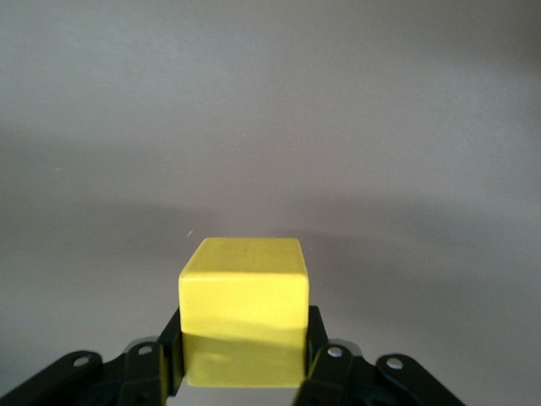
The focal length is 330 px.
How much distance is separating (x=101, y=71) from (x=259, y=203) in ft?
0.56

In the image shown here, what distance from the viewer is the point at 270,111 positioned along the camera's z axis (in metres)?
0.27

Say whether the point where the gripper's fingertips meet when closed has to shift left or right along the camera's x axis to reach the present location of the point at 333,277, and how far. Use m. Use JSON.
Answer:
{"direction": "right", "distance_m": 0.066}

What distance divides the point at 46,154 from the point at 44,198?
0.04 m

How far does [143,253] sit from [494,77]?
33.1 cm

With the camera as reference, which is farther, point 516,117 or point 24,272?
point 24,272

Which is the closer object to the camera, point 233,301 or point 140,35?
point 233,301

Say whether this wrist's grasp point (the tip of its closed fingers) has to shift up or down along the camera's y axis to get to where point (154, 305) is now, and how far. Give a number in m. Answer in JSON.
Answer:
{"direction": "down", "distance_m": 0.038}

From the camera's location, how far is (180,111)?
0.897 feet

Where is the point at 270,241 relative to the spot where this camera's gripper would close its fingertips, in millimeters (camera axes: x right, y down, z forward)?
(10, -40, 8)

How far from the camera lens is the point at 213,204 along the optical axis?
0.948 ft

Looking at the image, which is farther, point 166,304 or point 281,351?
point 166,304

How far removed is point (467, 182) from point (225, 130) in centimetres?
20.7

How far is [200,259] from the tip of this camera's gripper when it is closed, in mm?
47

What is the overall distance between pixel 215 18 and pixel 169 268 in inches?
8.61

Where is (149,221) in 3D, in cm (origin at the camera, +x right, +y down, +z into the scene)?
(-11.2, 1.5, 29.6)

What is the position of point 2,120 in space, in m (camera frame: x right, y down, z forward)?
(-0.237, -0.074, 0.285)

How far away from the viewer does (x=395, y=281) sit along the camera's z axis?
0.29m

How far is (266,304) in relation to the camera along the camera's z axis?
0.12m

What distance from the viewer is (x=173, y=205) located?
0.957ft

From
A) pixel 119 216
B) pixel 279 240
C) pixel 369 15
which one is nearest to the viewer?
pixel 279 240

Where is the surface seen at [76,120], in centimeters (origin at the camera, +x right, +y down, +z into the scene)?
(-17.0, -7.2, 28.1)

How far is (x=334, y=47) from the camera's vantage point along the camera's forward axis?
0.26 m

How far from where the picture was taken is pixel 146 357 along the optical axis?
0.11 metres

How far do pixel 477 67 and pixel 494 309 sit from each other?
0.21 m

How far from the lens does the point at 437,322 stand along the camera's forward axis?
300mm

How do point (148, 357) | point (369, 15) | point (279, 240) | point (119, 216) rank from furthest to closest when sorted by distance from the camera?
point (119, 216), point (369, 15), point (279, 240), point (148, 357)
